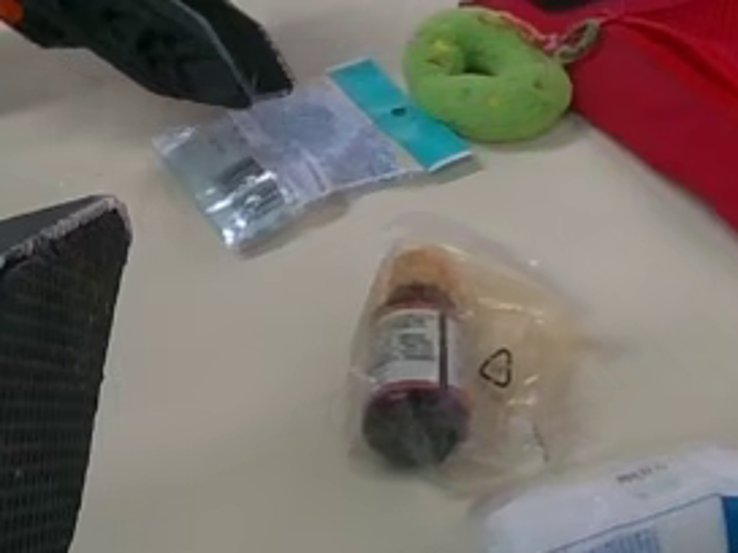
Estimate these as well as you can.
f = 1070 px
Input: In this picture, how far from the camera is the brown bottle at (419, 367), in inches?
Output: 10.5 in
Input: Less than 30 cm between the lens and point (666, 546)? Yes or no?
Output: yes
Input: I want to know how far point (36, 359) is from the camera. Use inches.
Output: 3.1 in
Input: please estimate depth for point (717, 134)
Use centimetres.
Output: 35.0 cm
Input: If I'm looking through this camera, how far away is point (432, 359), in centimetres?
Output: 27.0 cm
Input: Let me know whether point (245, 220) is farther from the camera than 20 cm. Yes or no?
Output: yes
